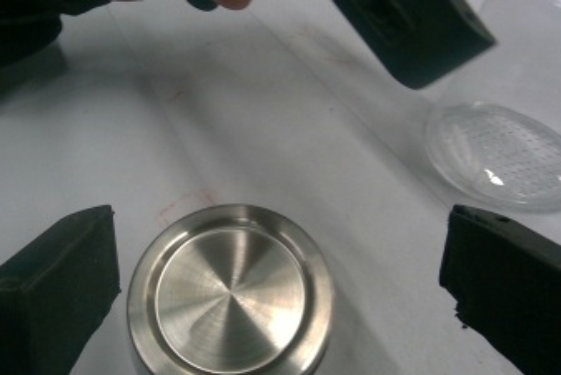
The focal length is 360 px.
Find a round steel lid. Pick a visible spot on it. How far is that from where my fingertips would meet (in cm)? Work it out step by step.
Where the fingertips would meet: at (274, 220), depth ≈ 11.2 cm
Round steel lid: at (230, 290), depth ≈ 12.6 cm
Ahead = object depth - fingertip depth = 12.6 - 11.2 = 1.4 cm
Right of the fingertips ≈ -1.4 cm
Down from the fingertips ≈ 2.5 cm
Total distance = √(ahead² + right² + down²) = √(1.4² + (-1.4)² + 2.5²) = 3.2 cm
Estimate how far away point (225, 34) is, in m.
0.250
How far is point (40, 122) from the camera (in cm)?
20.7
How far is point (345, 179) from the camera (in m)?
0.173
